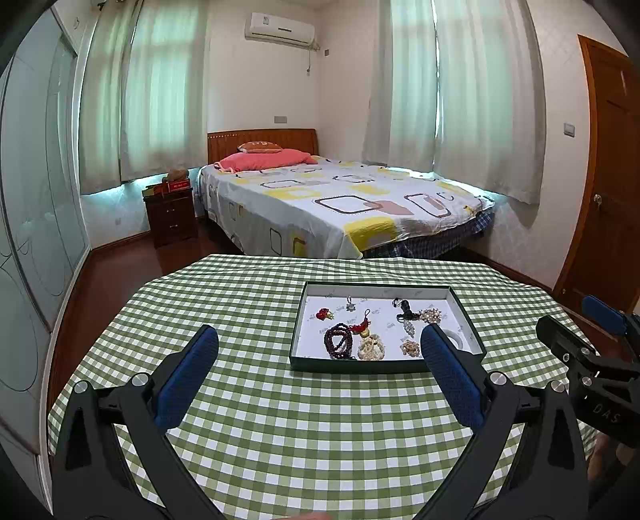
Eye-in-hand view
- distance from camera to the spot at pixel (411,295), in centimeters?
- 52.3 cm.
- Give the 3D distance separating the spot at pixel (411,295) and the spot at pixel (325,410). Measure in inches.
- 12.9 in.
